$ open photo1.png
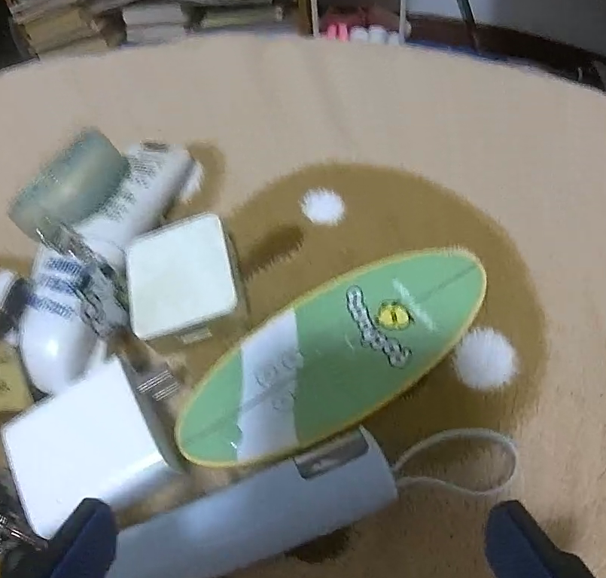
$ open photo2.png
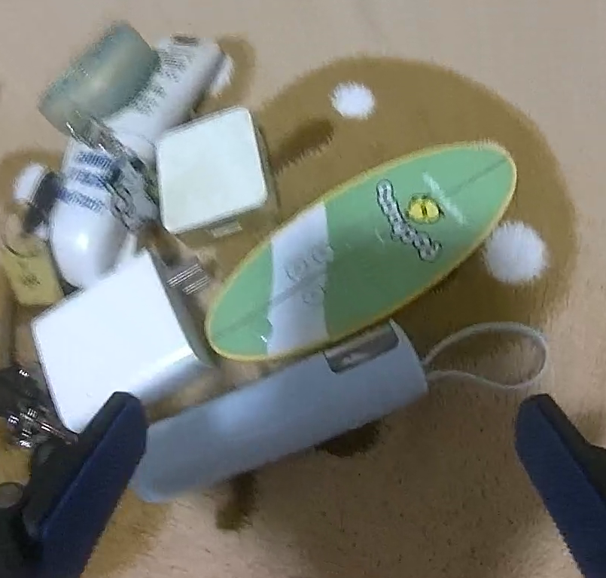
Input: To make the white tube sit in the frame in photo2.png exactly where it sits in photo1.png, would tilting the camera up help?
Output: yes
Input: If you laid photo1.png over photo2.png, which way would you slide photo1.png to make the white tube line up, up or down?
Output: up
